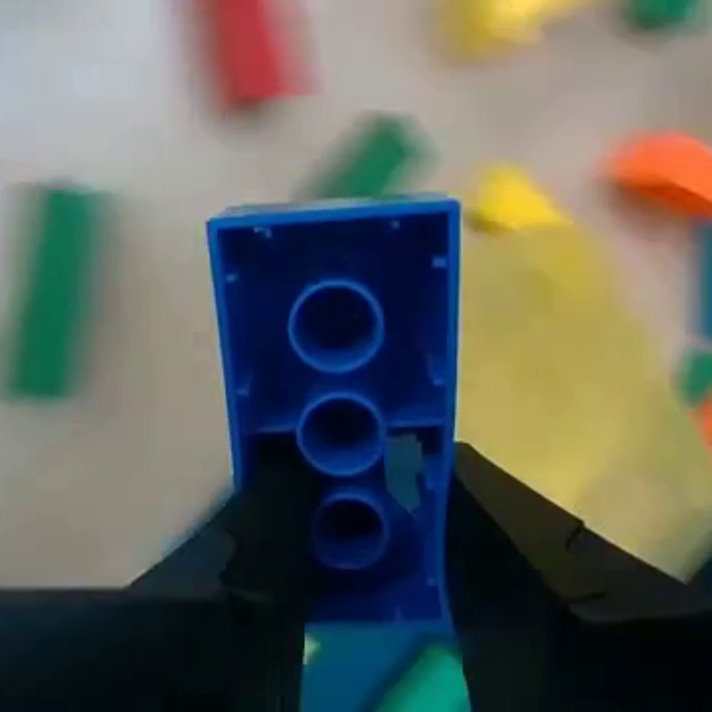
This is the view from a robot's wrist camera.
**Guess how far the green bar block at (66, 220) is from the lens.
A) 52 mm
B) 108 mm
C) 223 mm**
C

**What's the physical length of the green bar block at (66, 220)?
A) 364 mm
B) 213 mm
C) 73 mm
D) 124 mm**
C

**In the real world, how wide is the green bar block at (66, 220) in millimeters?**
24 mm

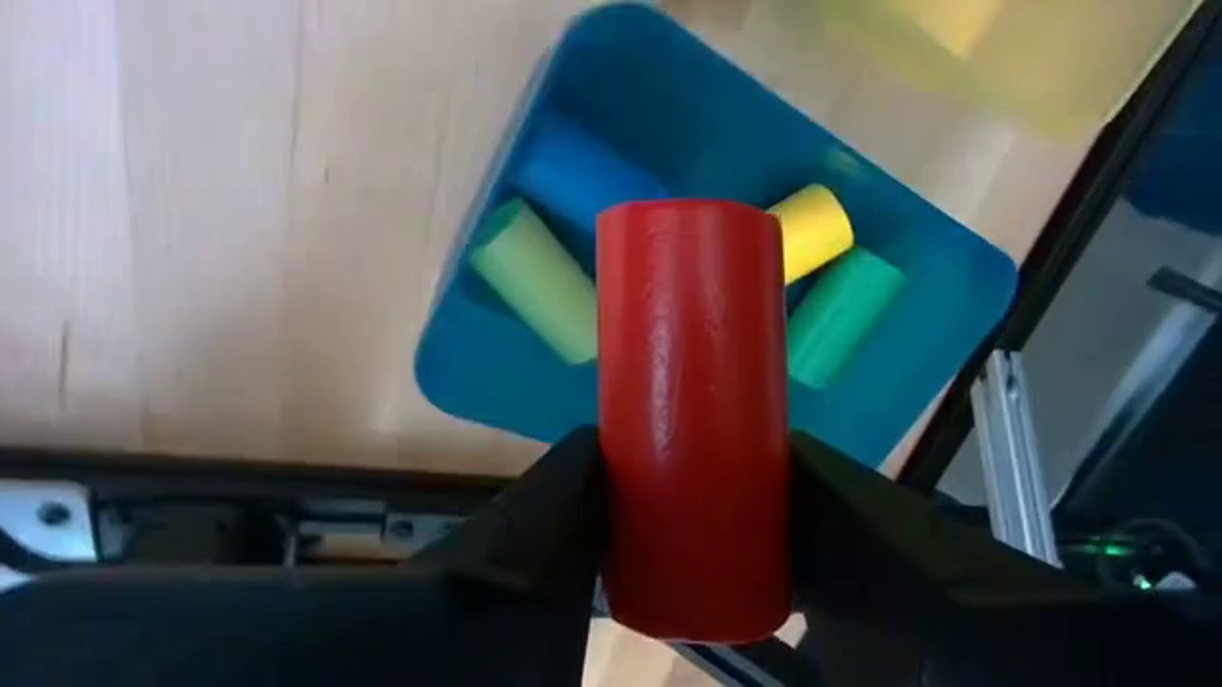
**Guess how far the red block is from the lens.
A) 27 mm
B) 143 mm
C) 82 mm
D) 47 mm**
C

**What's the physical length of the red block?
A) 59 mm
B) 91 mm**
A

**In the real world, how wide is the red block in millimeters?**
26 mm

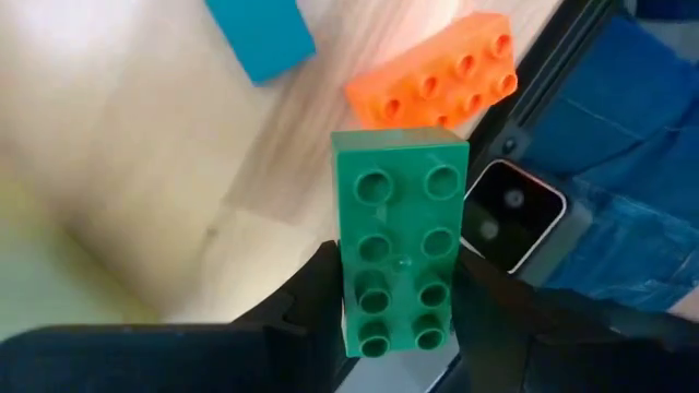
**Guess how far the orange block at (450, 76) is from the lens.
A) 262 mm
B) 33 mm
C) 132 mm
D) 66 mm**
C

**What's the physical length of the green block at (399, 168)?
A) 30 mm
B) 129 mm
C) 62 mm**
C

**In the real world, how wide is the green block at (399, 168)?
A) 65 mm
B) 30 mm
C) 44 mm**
B

